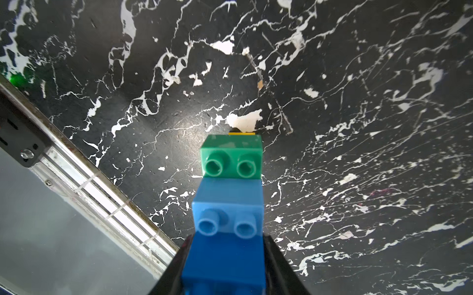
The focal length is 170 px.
The depth at the dark blue brick at x=225, y=257 is 6.9 cm.
